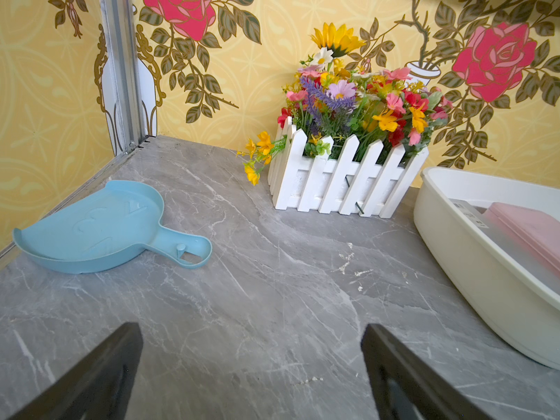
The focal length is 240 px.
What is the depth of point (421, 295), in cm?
27.7
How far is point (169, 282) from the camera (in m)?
0.24
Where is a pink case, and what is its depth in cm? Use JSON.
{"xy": [517, 221], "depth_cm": 32.8}
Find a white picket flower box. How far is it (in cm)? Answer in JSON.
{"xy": [307, 182], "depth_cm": 34.0}
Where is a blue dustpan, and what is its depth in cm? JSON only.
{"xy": [85, 239], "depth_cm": 26.1}
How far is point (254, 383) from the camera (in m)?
0.18
